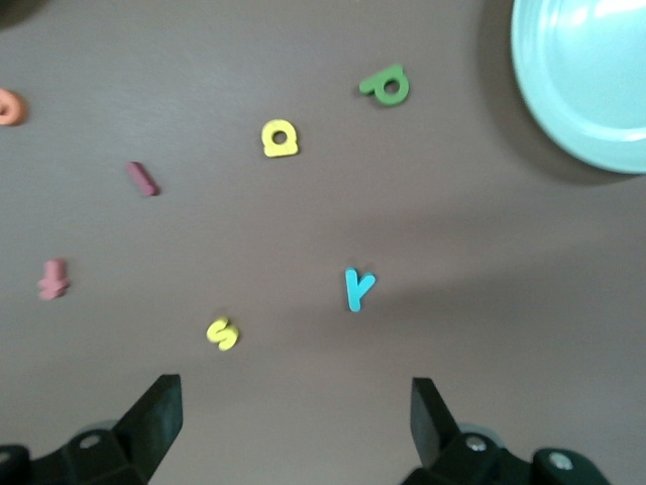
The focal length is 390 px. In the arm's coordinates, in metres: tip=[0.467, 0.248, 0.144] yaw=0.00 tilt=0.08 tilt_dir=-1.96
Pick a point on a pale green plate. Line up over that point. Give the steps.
Pale green plate: pixel (595, 81)
Where the gripper would land: (315, 282)
Offset right in the image ≈ 0.200 m
Offset up in the image ≈ 0.148 m
Image right, in the arm's axes = (cos(yaw), sin(yaw)) = (cos(0.00), sin(0.00)) = (1.000, 0.000)
Image up, in the arm's axes = (-sin(yaw), cos(yaw)) = (0.000, 1.000)
Move = offset right × image right + offset up × image up = 0.200 × (1.000, 0.000) + 0.148 × (0.000, 1.000) = (0.200, 0.148) m
Target = tip + move = (0.467, 0.248) + (0.200, 0.148) = (0.667, 0.396) m
Distance to move = √(0.200² + 0.148²) = 0.249 m
Lined up to begin with (within 0.02 m)? 0.249 ≥ 0.02, so no
